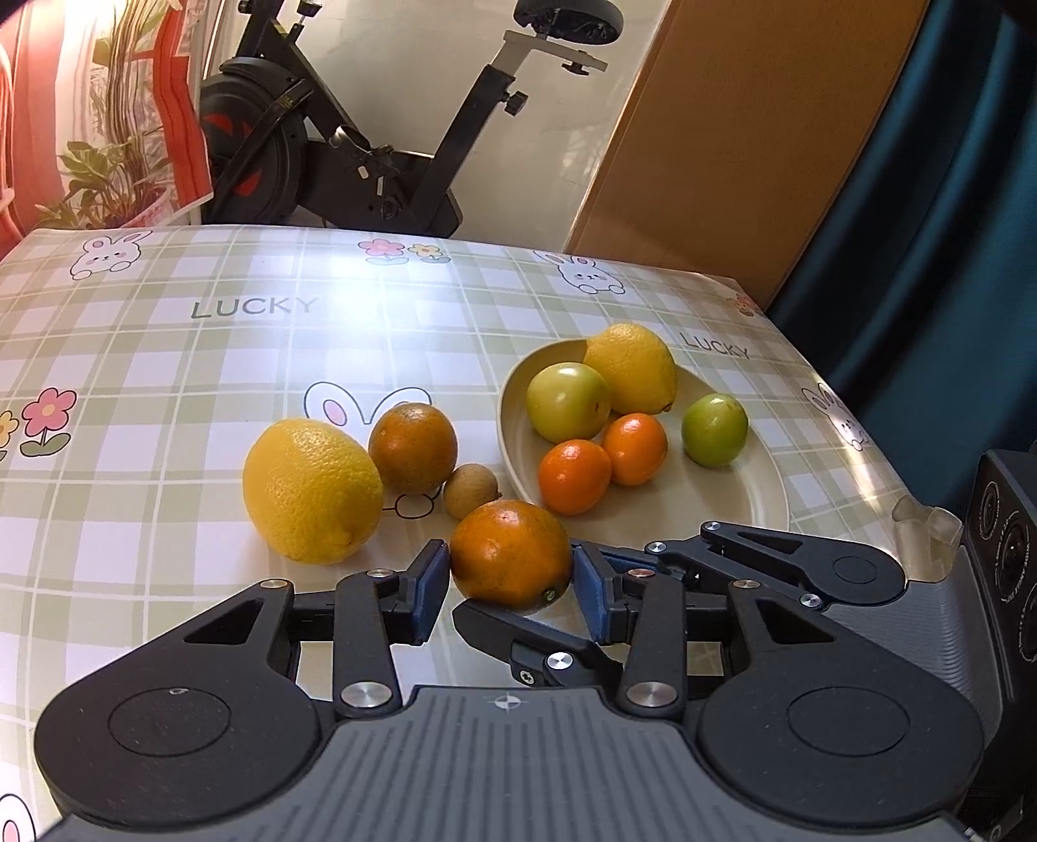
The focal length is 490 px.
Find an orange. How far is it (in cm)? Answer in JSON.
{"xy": [509, 550], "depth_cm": 13.7}
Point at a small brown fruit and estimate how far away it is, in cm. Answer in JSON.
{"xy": [470, 486], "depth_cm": 22.1}
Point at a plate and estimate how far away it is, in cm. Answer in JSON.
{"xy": [686, 495], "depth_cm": 28.1}
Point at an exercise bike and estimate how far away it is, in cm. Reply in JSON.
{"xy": [264, 94], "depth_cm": 75.7}
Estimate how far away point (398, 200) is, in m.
0.935
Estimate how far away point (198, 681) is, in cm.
5.5
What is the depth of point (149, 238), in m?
0.315
